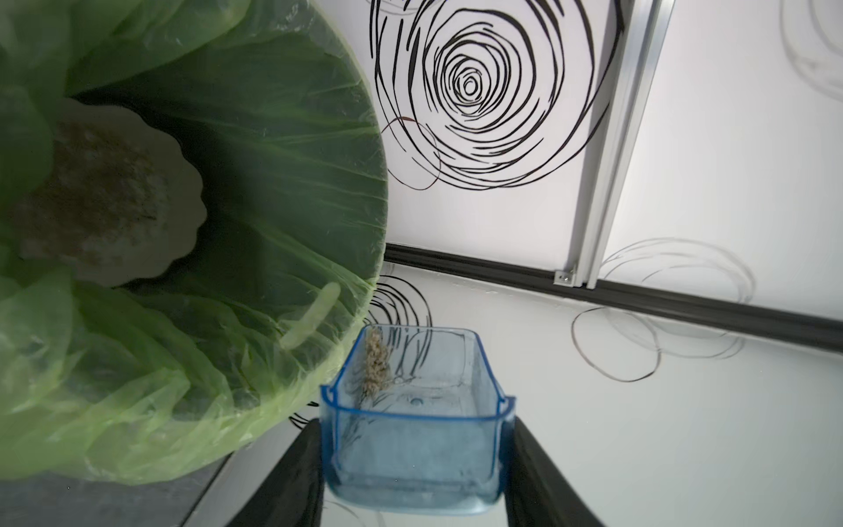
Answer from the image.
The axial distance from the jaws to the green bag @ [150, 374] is 2 centimeters.
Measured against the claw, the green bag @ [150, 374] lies left.
